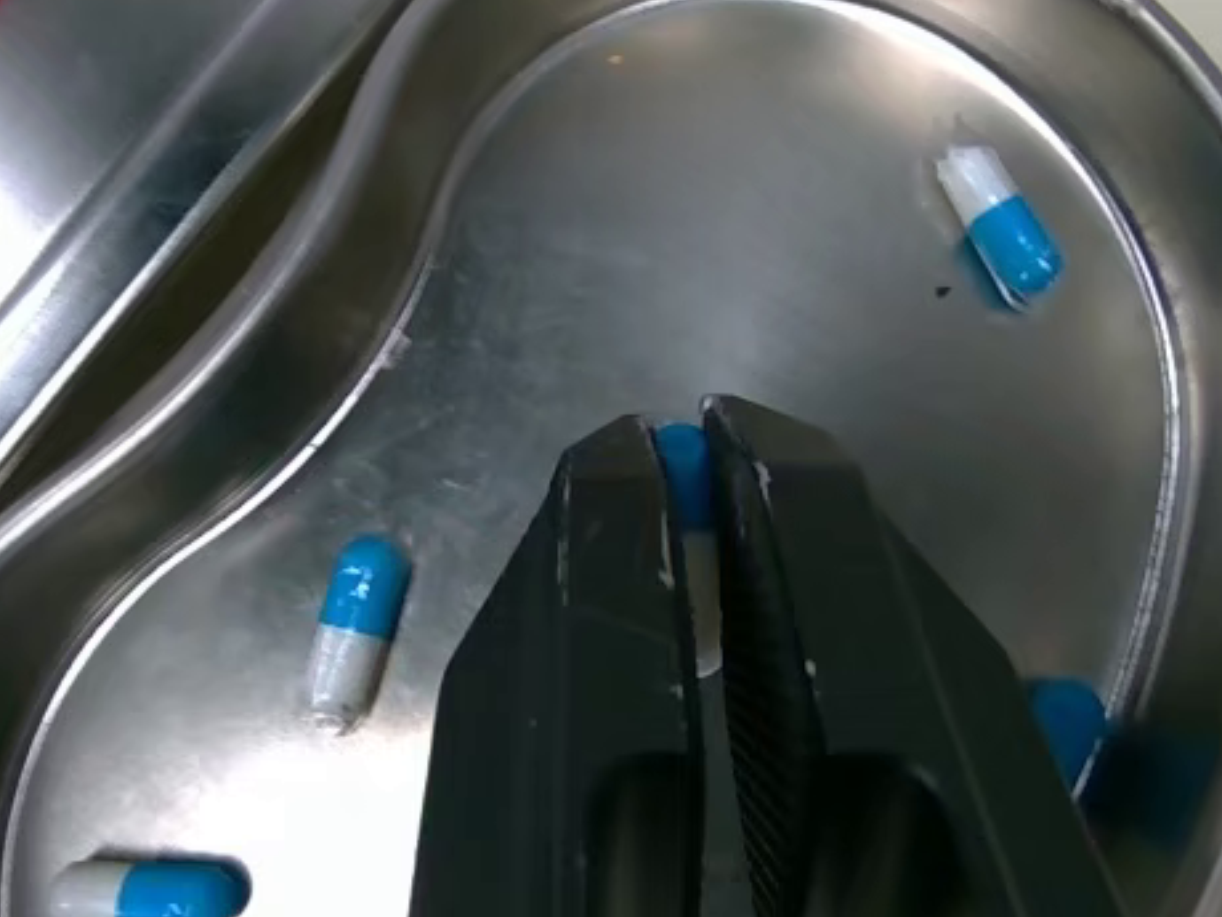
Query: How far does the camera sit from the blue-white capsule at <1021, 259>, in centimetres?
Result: Depth: 12.2 cm.
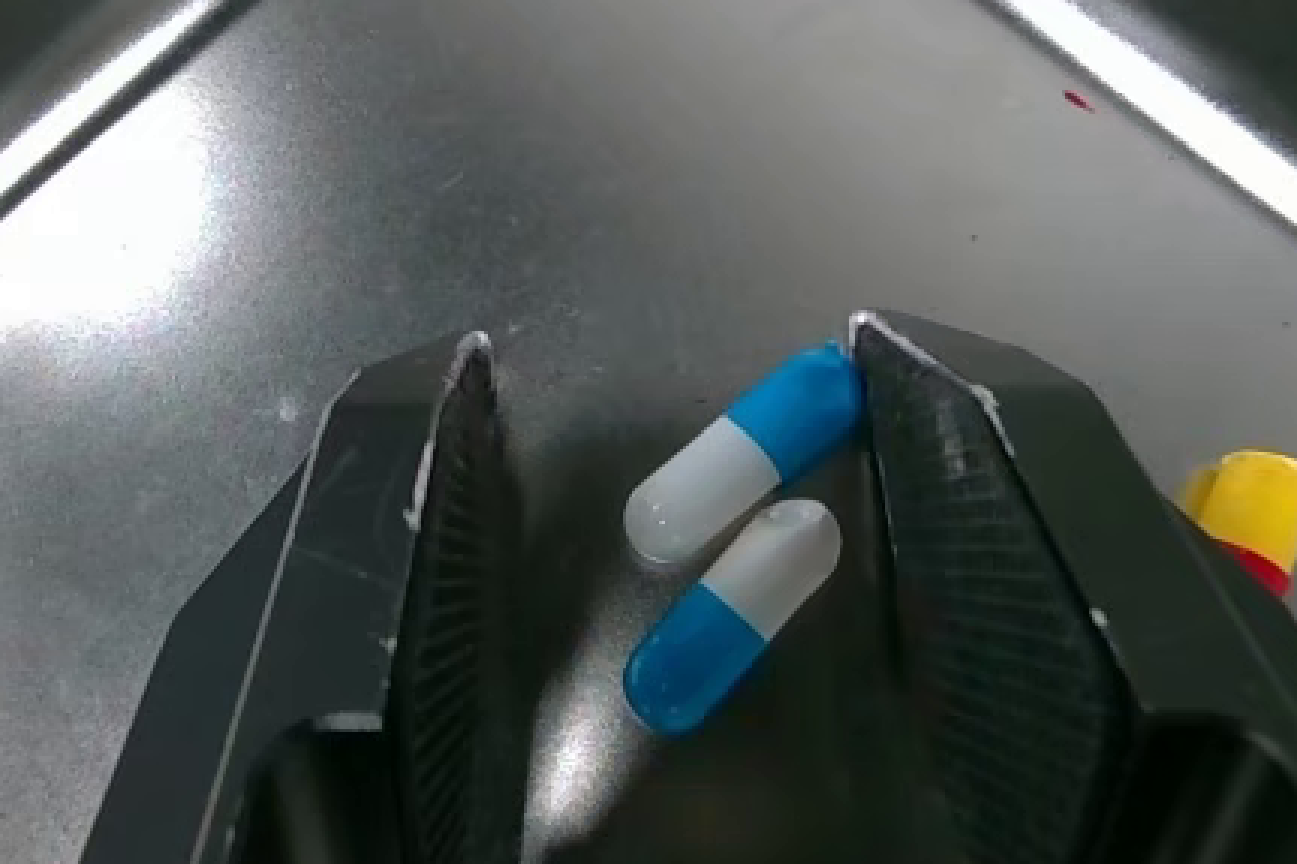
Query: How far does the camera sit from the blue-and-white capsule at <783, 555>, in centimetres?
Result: Depth: 9.7 cm.
